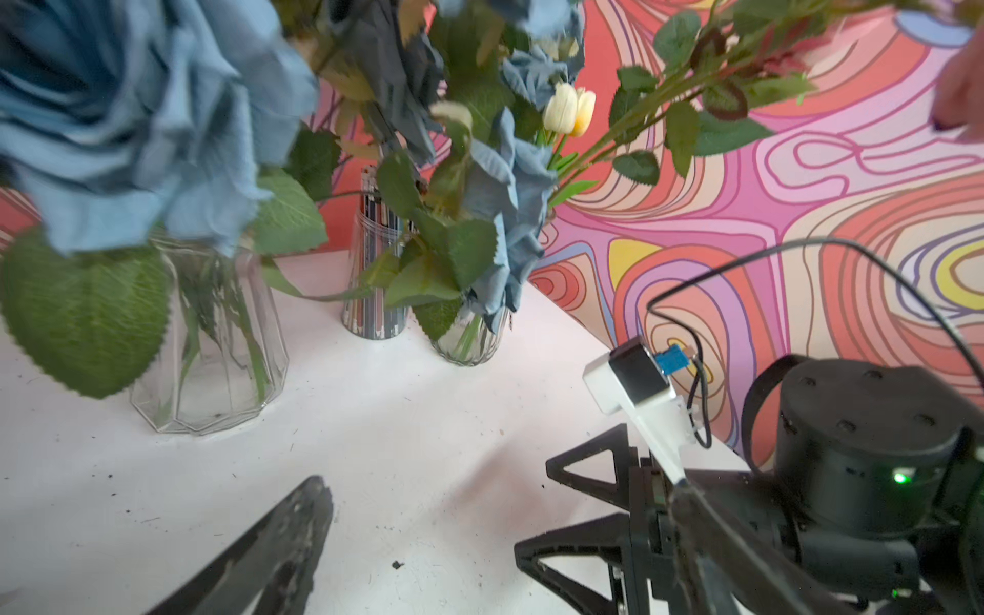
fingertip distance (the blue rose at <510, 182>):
9 cm
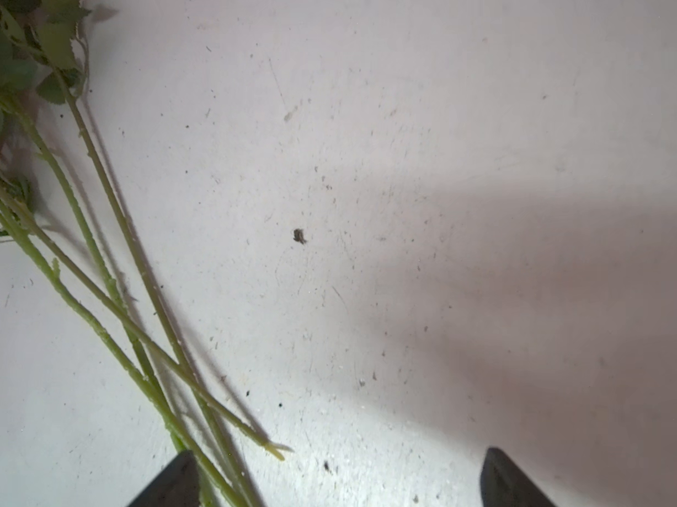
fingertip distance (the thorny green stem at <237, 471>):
11 cm
